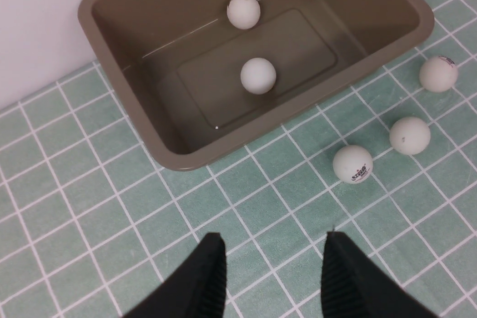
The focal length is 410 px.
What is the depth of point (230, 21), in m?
0.505
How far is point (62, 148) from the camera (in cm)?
46.3
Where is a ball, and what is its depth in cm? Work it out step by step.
Position in the image: (353, 159)
Edge pixels: (333, 164), (372, 164)
Size in pixels = 372 - 333 = 39 px
Real size ~ 3.9 cm
Depth = focal length * real size / size in pixels = 410 * 3.9 / 39 = 41.0 cm
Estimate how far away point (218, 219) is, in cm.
42.7
